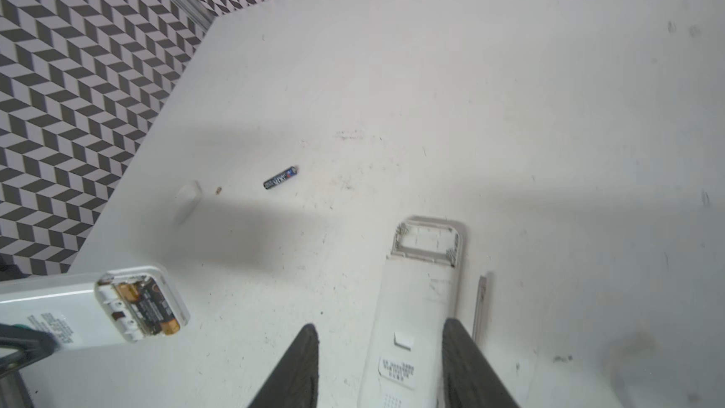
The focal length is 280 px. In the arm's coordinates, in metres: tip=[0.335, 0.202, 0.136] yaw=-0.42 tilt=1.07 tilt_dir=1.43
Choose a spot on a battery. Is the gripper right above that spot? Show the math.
Battery: at (290, 172)
Going straight down, the gripper lands at: (447, 350)
Error right in the image ≈ -0.149 m
Error up in the image ≈ 0.166 m
Image right, in the arm's axes = (cos(yaw), sin(yaw)) = (cos(-0.42), sin(-0.42)) = (0.913, -0.408)
Image up, in the arm's axes = (-sin(yaw), cos(yaw)) = (0.408, 0.913)
Move = error right × image right + error up × image up = -0.149 × (0.913, -0.408) + 0.166 × (0.408, 0.913) = (-0.068, 0.212) m
Goal = tip + move = (0.335, 0.202) + (-0.068, 0.212) = (0.267, 0.414) m
Distance to move = √((-0.068)² + 0.212²) = 0.223 m
Lined up (within 0.02 m)? 0.223 ≥ 0.02, so no
